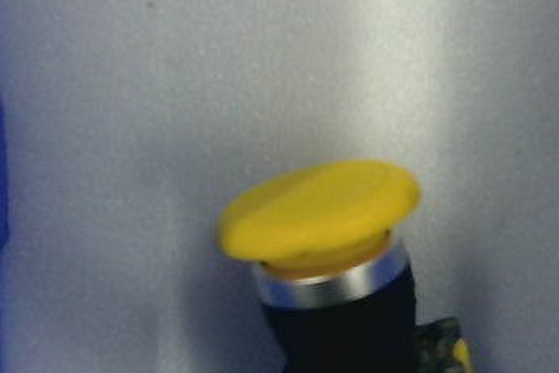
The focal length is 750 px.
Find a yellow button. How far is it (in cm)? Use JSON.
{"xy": [315, 221], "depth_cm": 13.2}
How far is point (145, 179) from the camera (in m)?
0.160
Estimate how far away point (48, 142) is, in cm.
15.7
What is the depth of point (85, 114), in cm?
15.7
